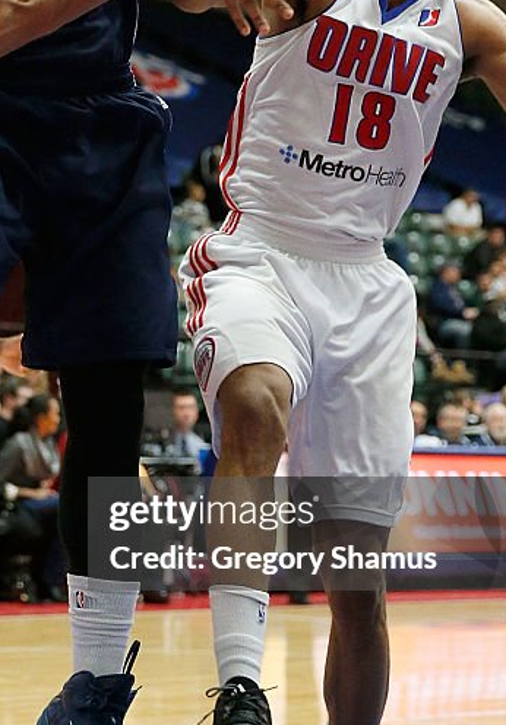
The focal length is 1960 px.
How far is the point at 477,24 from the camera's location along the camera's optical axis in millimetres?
4714

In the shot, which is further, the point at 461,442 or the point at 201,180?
the point at 201,180

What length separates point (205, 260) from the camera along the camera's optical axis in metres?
4.56

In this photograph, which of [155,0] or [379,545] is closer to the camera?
[379,545]

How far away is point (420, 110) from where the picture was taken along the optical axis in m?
4.60

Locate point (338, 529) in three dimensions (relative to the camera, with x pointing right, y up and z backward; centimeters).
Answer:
(19, -37, -437)

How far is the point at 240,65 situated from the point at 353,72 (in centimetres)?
2110

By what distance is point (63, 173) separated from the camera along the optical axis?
3.84 metres

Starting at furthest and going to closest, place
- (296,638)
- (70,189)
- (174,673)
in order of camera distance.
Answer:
(296,638) → (174,673) → (70,189)

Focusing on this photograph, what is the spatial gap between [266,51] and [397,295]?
0.65 m

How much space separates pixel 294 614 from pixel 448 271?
642 cm

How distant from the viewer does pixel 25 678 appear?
8.77 meters

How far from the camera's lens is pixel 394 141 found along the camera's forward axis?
457cm

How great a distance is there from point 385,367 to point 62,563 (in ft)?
26.8

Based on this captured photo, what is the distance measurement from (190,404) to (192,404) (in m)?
0.03

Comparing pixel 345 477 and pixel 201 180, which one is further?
pixel 201 180

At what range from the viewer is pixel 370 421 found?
440cm

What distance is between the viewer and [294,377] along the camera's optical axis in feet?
13.9

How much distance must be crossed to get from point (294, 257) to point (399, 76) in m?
0.50

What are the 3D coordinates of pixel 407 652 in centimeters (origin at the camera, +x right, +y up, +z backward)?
(82, -155, -1059)

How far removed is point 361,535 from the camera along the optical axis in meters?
4.40

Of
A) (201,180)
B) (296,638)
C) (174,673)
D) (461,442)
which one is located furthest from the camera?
(201,180)

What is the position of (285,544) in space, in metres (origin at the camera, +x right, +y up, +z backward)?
(0.22, -1.25, -13.49)
